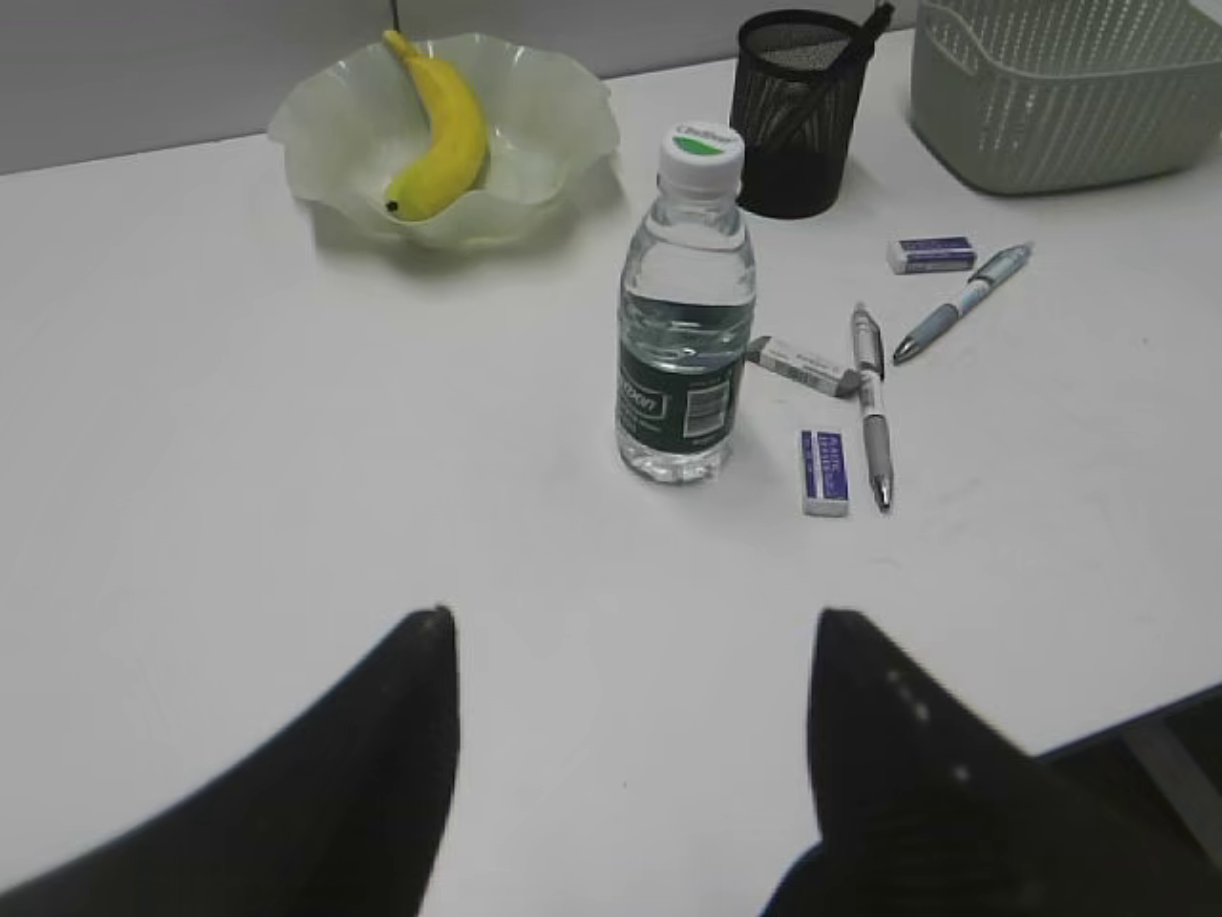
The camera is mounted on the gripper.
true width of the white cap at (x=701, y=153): 1.2 inches
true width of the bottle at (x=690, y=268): 2.1 inches
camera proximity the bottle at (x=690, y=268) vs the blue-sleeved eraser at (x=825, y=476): The bottle
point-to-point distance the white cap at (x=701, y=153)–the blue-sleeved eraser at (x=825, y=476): 6.9 inches
